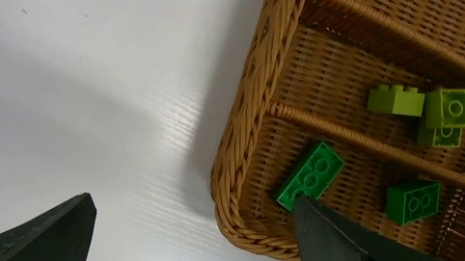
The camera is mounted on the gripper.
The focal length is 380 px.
Prompt: To tow the yellow-green lego @ (399, 101) closer to the centre of the photo, which side of it should the rope be tied to, left or right?
Response: Left.

Prompt: Hand placement for shoving the yellow-green lego @ (399, 101) away from the gripper: right or left side of it, from the camera's view?
Response: Left.

